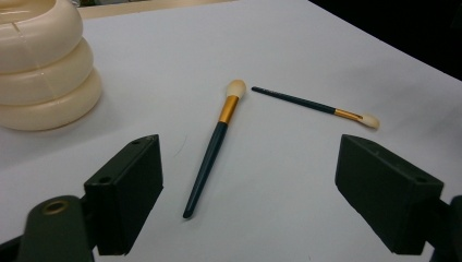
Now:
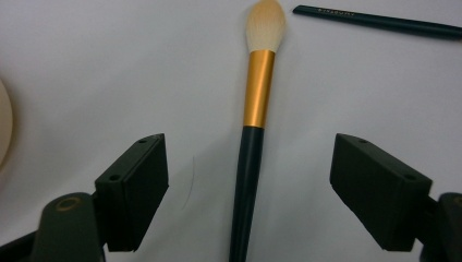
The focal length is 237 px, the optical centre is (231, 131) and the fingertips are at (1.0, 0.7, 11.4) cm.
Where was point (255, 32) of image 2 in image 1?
[230, 88]
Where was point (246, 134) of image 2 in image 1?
[218, 125]
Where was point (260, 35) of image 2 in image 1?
[233, 89]
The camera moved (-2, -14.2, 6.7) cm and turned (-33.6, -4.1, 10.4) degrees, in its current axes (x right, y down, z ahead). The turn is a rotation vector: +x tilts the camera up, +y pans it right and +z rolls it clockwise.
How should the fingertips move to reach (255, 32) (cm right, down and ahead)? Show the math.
Match in image 1: (230, 88)
Lens distortion: small
With the camera's turn undone = (230, 88) rotated by (33.6, 4.1, -10.4) degrees = (224, -97)
Shift in y = -97 - 32 = -129 px
Pixels from centre = -97 - 131 = -228 px
Depth = (focal length * move down - pixels from centre * move ahead) / shift = (237 * (-14.2) - (-228) * 6.7) / (-129) = (-3365.4 - (-1527.6)) / (-129) = -1837.8 / (-129) = 14.2 cm
Right of the camera = (x - centre x) * depth / focal length = (255 - 231) * 14.2 / 237 = 1.4 cm
Down from the camera = (y - centre y) * depth / focal length = (32 - 131) * 14.2 / 237 = -5.9 cm
Offset = (right, down, depth) - fingertips = (1.4, -5.9, 14.2) - (1.0, 0.7, 11.4) = (0.4, -6.6, 2.8) cm
Between the fingers? no
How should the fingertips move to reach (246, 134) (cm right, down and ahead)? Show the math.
Match in image 1: (218, 125)
Lens distortion: small
With the camera's turn undone = (218, 125) rotated by (33.6, 4.1, -10.4) degrees = (219, -33)
Shift in y = -33 - 134 = -167 px
Pixels from centre = -33 - 131 = -164 px
Depth = (focal length * move down - pixels from centre * move ahead) / shift = (237 * (-14.2) - (-164) * 6.7) / (-167) = (-3365.4 - (-1098.8)) / (-167) = -2266.6 / (-167) = 13.6 cm
Right of the camera = (x - centre x) * depth / focal length = (246 - 231) * 13.6 / 237 = 0.9 cm
Down from the camera = (y - centre y) * depth / focal length = (134 - 131) * 13.6 / 237 = 0.2 cm
Offset = (right, down, depth) - fingertips = (0.9, 0.2, 13.6) - (1.0, 0.7, 11.4) = (-0.1, -0.5, 2.2) cm
Between the fingers? no
